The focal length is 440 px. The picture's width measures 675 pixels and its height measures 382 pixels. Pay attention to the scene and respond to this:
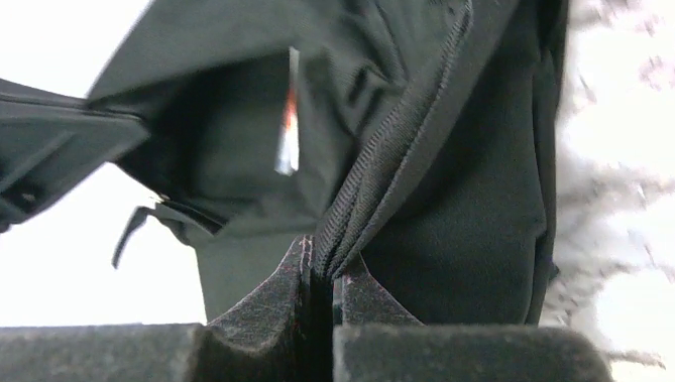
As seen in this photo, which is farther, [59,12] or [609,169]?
[59,12]

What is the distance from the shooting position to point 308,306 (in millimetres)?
85

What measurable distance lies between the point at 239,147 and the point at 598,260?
23.1 centimetres

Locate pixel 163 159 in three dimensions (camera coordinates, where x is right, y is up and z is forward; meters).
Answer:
(-0.114, 0.021, 0.288)

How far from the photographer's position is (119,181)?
74.9 cm

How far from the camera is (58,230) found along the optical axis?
0.715m

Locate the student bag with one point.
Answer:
(480, 197)

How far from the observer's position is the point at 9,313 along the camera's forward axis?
68.6 centimetres

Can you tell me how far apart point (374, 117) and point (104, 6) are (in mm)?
663

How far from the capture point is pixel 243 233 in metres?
0.307

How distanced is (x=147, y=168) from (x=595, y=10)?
28.9cm

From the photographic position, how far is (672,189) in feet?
0.724

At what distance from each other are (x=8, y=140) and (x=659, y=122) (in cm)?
33.7

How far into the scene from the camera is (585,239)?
252mm

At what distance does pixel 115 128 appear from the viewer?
0.769ft

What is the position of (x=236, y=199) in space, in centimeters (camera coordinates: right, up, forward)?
(-6.9, -0.6, 30.1)

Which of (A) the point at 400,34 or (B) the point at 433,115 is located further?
(A) the point at 400,34

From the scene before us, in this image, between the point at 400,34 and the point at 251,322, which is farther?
the point at 400,34
